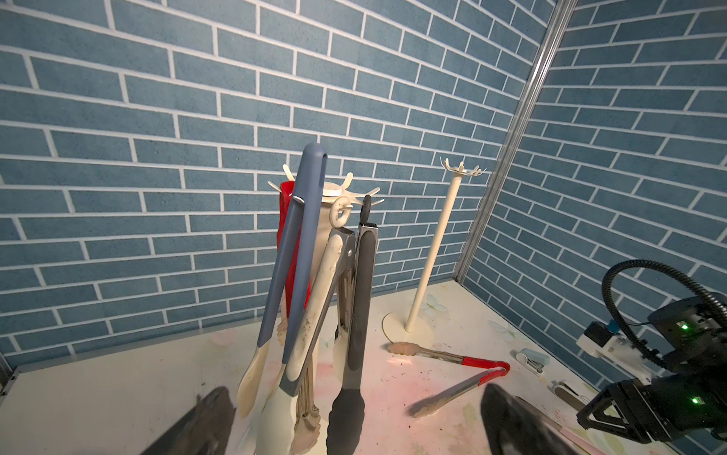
Would the gripper still be short of the loaded rack at (334, 192) after advancing 200 millimetres in the direction it points? Return a boolean.

false

is the loaded rack at (334, 192) left of the jaws
Return a boolean.

true

